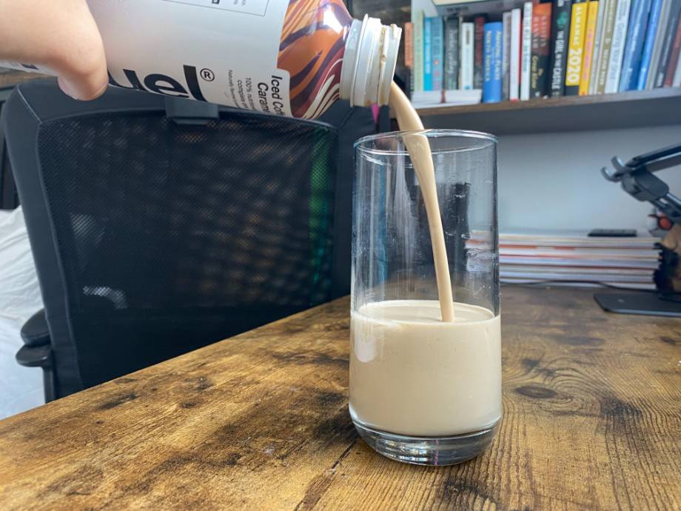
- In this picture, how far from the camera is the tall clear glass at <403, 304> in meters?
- 0.342 metres
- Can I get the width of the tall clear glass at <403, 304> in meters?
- 0.069 metres
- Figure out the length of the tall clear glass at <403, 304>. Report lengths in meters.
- 0.156 metres
